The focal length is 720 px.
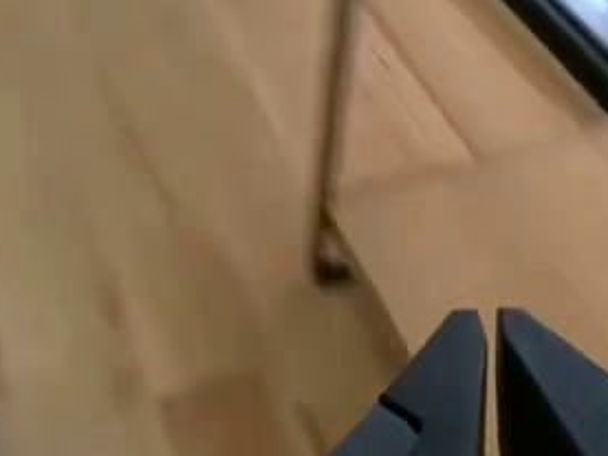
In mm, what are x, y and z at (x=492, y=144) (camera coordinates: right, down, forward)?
(99, -44, 365)

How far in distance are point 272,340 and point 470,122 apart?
0.168 m

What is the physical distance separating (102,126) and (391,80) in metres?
0.150

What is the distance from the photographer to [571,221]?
27.5cm

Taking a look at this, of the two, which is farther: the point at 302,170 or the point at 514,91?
the point at 514,91

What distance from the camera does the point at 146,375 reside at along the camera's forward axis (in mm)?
272

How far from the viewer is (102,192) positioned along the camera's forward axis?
32.6 centimetres

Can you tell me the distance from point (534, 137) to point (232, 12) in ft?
0.608

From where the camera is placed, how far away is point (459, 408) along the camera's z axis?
0.232 ft

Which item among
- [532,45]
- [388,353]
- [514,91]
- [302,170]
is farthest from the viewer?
[532,45]

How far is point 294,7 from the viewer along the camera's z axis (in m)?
0.426

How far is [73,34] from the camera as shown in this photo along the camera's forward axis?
0.392 metres

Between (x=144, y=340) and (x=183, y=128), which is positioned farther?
(x=183, y=128)

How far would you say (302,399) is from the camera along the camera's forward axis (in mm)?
268

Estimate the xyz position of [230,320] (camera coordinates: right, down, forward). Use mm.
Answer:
(-27, 36, 289)

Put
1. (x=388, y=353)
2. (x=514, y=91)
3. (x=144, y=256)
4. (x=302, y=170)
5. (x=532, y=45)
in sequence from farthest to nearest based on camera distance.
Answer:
(x=532, y=45) > (x=514, y=91) > (x=302, y=170) > (x=144, y=256) > (x=388, y=353)

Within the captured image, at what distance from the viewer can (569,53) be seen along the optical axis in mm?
409

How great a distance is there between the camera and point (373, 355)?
11.08 inches

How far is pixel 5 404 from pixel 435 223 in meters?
0.162

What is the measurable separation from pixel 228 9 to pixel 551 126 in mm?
196

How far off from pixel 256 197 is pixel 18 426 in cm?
13.1

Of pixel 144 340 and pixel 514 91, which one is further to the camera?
pixel 514 91

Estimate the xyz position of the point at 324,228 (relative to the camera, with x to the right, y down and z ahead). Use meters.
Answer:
(0.009, 0.000, 0.275)
